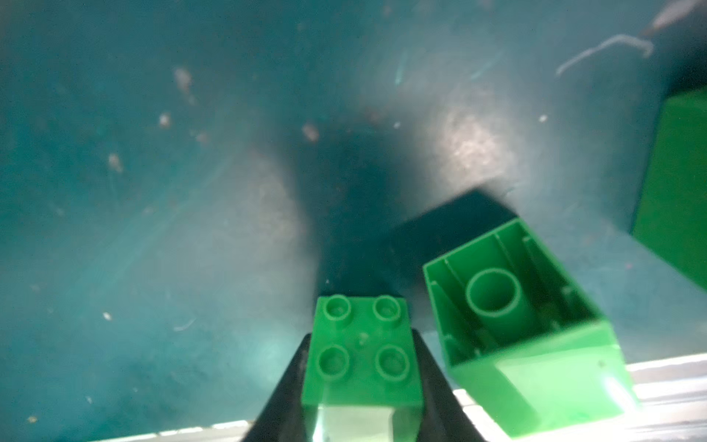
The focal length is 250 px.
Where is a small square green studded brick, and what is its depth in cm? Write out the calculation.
Pixel: (362, 390)
Endpoints: (306, 367), (417, 368)
Size in the image = √((417 − 306)² + (368 − 367)²) = 111 px
True size ≈ 3.1 cm
Distance from the camera = focal length × true size / size in the image = 250 × 3.1 / 111 = 7.0 cm
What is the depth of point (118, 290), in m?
0.10
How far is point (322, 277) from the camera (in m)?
0.09
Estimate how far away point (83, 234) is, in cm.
8.3
